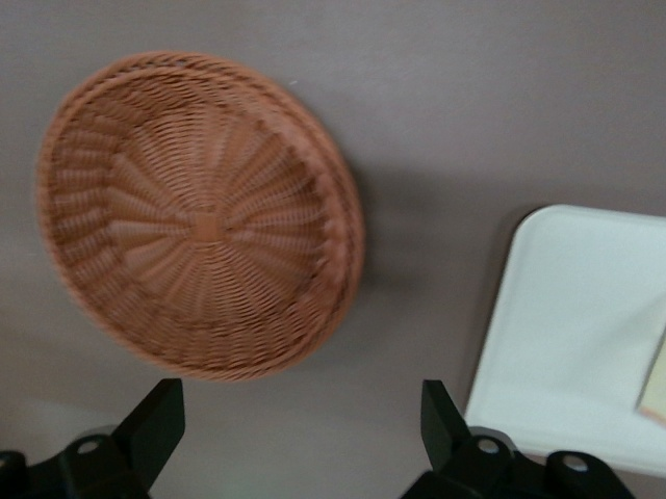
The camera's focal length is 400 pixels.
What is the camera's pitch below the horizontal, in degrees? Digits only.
70
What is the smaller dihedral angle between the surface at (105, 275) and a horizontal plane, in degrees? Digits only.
53
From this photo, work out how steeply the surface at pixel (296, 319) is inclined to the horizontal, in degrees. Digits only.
54
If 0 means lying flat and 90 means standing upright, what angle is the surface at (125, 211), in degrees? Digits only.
1
